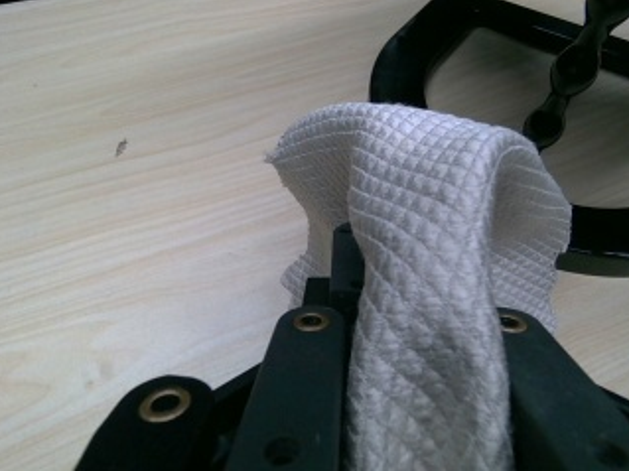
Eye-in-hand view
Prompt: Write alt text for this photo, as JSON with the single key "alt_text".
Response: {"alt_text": "A black gripper holding a white textured cloth above a light wood-grain surface, with a black frame-like object behind it."}

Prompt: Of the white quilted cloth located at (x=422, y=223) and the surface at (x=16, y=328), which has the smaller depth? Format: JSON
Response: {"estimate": "white quilted cloth located at (x=422, y=223)"}

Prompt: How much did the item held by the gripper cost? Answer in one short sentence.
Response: The photo doesn't show its price, so I can't tell.

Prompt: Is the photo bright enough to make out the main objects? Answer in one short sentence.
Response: Yes, the scene is lit well enough to make out the main objects.

